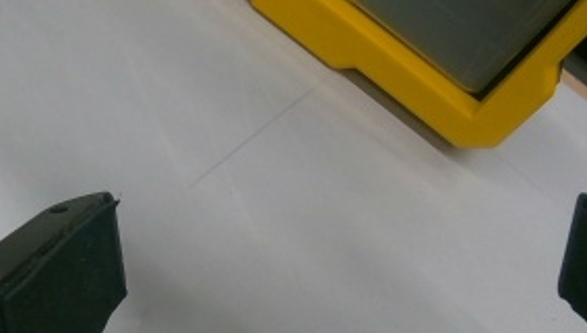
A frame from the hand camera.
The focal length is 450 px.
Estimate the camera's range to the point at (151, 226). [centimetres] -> The depth is 12.5 cm.
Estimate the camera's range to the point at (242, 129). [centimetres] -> The depth is 16.4 cm.
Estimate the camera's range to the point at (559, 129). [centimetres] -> The depth is 27.6 cm.
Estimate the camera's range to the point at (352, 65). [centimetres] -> The depth is 20.3 cm.
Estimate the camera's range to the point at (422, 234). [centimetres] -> The depth is 16.7 cm.
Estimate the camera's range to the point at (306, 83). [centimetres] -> The depth is 19.8 cm.
